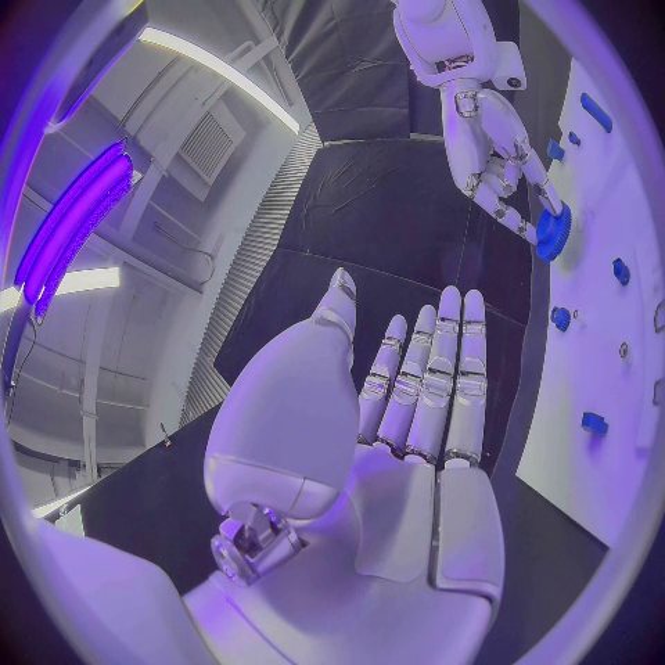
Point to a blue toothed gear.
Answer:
[552,232]

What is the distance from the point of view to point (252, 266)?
123.2 centimetres

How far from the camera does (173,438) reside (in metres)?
0.594

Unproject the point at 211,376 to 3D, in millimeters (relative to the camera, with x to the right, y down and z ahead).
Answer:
(-899, 231, 1176)

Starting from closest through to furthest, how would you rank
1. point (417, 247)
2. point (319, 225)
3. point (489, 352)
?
point (489, 352) < point (417, 247) < point (319, 225)

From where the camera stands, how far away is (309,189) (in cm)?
109.3

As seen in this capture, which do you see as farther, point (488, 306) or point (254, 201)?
point (254, 201)

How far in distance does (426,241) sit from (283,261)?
2.514 ft

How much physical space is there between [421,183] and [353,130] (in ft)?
2.140

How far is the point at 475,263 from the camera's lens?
0.616 metres

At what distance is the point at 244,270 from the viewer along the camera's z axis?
1.269 meters

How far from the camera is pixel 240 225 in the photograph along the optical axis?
145.8cm

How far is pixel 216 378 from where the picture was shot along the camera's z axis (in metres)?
1.141

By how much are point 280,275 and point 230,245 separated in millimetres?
813

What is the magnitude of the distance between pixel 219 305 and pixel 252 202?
2.722 feet

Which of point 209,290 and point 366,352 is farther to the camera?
point 209,290

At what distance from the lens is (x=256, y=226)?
52.57 inches

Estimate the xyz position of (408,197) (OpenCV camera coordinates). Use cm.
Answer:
(36.1, -55.7, 80.8)
